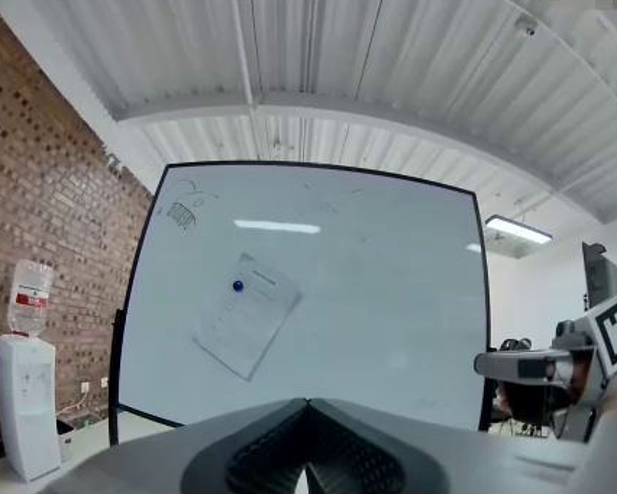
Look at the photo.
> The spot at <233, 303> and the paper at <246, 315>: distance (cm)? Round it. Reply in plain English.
Somewhere around 5 centimetres.
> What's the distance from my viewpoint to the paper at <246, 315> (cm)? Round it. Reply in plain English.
56 centimetres.
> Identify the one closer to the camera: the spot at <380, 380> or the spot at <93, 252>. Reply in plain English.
The nearer one is the spot at <380, 380>.
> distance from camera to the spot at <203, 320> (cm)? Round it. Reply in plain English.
Estimated at 55 centimetres.
